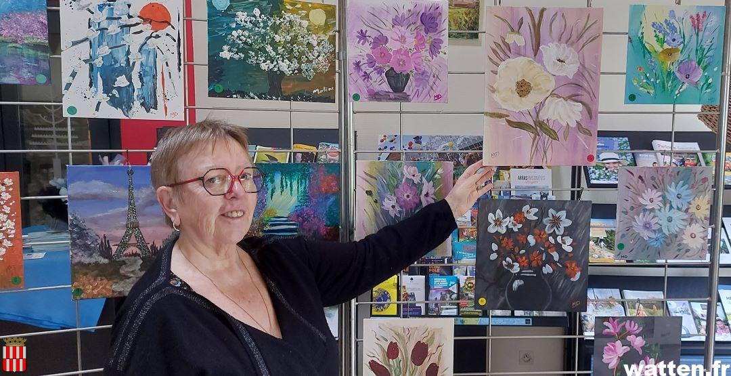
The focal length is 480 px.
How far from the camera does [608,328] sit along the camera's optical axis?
169 cm

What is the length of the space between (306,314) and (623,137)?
1881mm

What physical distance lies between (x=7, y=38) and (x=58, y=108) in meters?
0.70

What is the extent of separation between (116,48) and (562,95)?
1.37m

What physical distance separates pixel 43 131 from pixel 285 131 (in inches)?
37.7

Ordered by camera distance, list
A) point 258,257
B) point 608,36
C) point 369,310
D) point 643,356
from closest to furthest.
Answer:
point 258,257 → point 643,356 → point 369,310 → point 608,36

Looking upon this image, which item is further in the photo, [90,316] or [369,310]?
[369,310]

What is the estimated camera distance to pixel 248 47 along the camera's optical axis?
57.5 inches

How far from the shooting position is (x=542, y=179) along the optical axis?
6.43ft

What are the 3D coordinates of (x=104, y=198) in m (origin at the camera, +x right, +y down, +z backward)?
(-0.79, 0.03, -1.47)

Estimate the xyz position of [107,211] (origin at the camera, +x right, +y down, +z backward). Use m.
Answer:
(-0.79, 0.07, -1.47)

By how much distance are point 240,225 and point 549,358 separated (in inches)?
66.5

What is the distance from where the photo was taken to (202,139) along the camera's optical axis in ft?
3.95

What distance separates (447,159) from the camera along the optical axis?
6.71 ft

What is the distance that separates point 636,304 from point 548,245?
1.10 meters

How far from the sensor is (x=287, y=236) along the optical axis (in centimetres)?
156

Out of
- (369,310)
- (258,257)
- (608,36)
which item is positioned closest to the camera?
(258,257)

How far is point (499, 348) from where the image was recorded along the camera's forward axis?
2.31 meters

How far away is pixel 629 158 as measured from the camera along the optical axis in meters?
2.37

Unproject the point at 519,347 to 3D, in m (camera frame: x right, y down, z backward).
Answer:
(0.72, 0.74, -2.26)

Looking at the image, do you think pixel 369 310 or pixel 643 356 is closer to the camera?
pixel 643 356

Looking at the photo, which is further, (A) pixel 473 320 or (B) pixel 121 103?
(A) pixel 473 320

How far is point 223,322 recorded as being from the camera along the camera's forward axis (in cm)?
113
